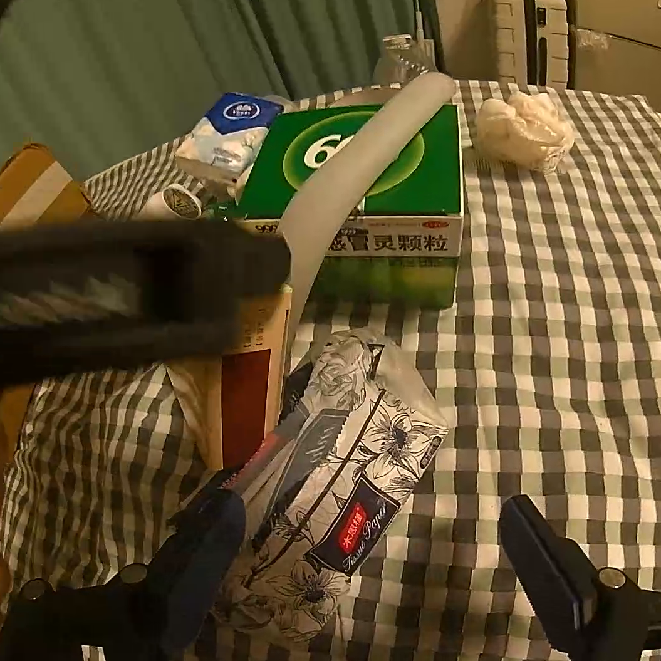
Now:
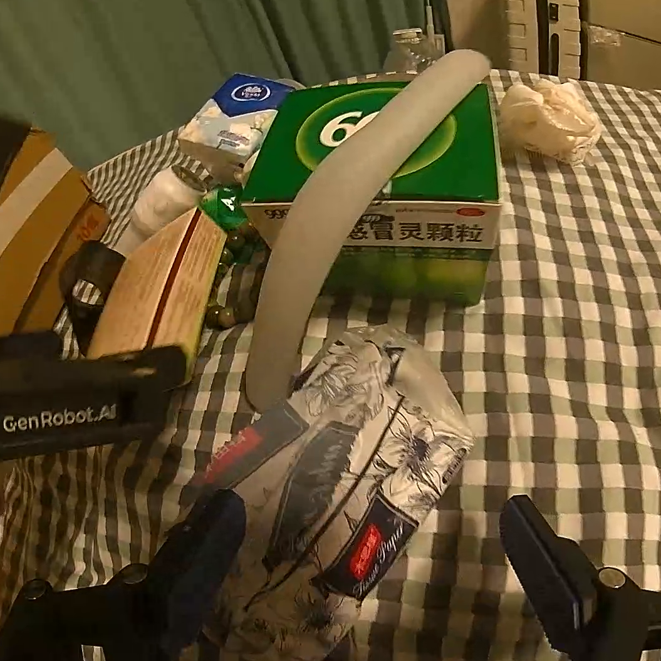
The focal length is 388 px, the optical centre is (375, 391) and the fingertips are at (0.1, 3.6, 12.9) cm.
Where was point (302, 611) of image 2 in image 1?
[298, 586]
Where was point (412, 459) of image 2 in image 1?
[392, 446]
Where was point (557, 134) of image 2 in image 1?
[530, 145]
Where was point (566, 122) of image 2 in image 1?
[537, 133]
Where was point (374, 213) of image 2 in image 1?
[351, 228]
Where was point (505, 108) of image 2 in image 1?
[481, 121]
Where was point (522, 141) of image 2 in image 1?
[496, 153]
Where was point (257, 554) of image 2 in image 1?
[253, 532]
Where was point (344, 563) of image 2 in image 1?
[334, 539]
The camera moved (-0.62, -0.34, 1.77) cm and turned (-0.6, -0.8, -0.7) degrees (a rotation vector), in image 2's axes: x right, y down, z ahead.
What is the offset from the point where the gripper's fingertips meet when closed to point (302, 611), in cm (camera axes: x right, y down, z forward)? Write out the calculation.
In image 1: (298, 586)
Lens distortion: too large to triangulate
Depth by eye ~ 11.3 cm
Right of the camera ~ -2.4 cm
Down from the camera ~ 7.3 cm
Offset = (right, down, depth) - fingertips = (-2.4, 7.3, 11.3) - (0.1, 3.6, 12.9) = (-2.5, 3.7, -1.6) cm
Would the fingertips close on that exact spot? no
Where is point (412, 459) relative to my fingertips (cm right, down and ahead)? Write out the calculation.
In image 1: (392, 446)
Lens distortion: small
Without the rotation = (392, 446) rotated by (0.6, 0.8, 0.7) degrees = (397, 442)
Parallax in y = 442 - 459 = -17 px
Pixels from centre = 442 - 391 = 51 px
Depth = (focal length * move down - pixels from centre * move ahead) / parallax = (388 * (-0.34) - 51 * 1.77) / (-17) = (-131.92 - 90.27) / (-17) = -222.19 / (-17) = 13.1 cm
Right of the camera = (x - centre x) * depth / focal length = (412 - 375) * 13.1 / 388 = 1.2 cm
Down from the camera = (y - centre y) * depth / focal length = (459 - 391) * 13.1 / 388 = 2.3 cm
Offset = (right, down, depth) - fingertips = (1.2, 2.3, 13.1) - (0.1, 3.6, 12.9) = (1.1, -1.3, 0.2) cm
Would the fingertips close on that exact spot? maybe
